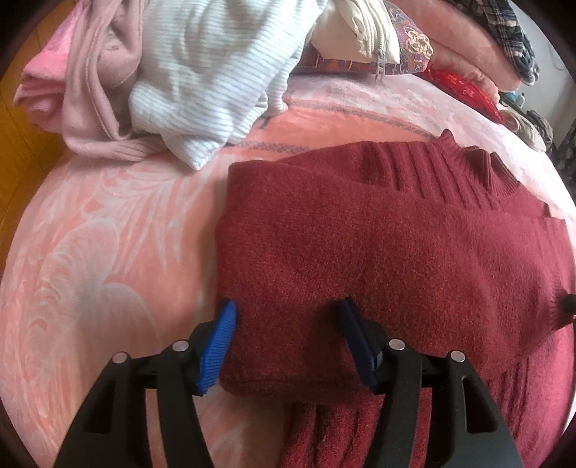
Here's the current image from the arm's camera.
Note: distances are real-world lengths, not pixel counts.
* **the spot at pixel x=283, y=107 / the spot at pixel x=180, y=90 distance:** 4.9 inches.
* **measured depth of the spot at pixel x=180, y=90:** 6.3 inches.
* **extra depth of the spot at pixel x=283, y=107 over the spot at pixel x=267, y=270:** 4.1 inches.
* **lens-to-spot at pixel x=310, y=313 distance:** 4.5 inches.
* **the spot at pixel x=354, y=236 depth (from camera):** 5.2 inches.
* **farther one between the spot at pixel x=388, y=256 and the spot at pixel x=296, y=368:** The spot at pixel x=388, y=256.
